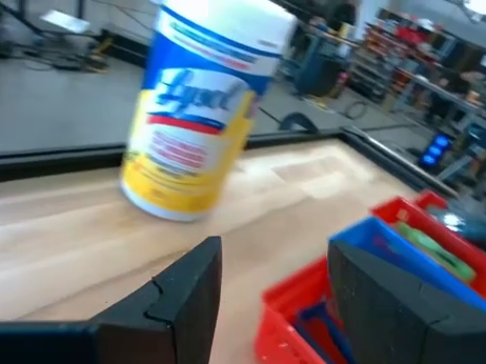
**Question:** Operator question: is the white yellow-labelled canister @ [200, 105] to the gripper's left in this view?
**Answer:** Yes

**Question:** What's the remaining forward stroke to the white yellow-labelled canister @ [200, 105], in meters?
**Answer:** 0.209 m

